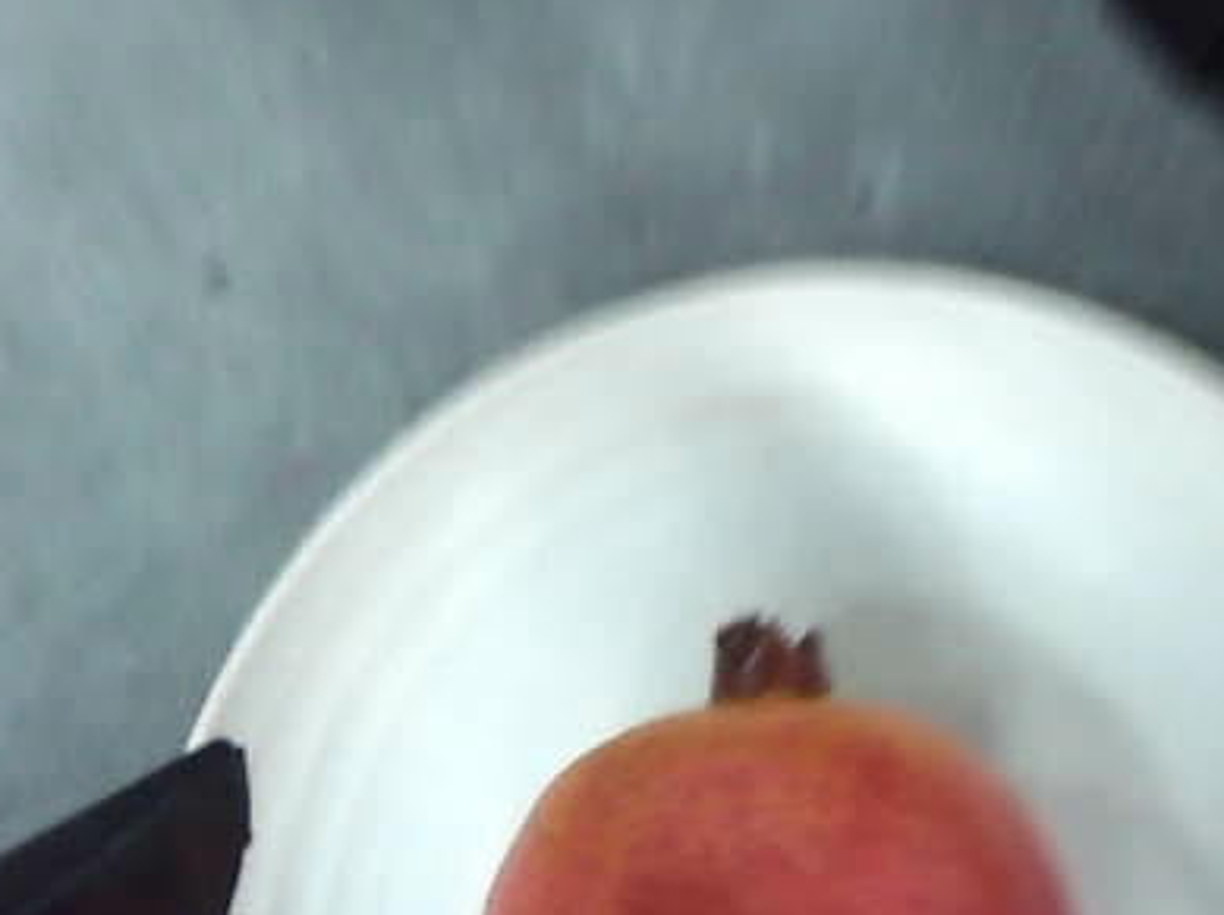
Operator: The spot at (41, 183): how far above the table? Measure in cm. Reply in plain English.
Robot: Relative to the table, the height of the spot at (41, 183) is 0 cm.
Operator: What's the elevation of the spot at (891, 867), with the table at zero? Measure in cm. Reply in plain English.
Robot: The spot at (891, 867) is 7 cm above the table.
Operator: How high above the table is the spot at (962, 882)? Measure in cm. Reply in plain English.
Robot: Relative to the table, the height of the spot at (962, 882) is 6 cm.
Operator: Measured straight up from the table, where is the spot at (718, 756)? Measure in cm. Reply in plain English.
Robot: The spot at (718, 756) is 6 cm above the table.
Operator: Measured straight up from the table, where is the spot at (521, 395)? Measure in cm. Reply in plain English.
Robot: Relative to the table, the height of the spot at (521, 395) is 2 cm.
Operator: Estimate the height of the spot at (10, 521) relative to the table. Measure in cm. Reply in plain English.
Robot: Measured up from the table, the spot at (10, 521) is at 0 cm.
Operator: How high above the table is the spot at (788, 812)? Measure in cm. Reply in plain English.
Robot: Measured up from the table, the spot at (788, 812) is at 7 cm.
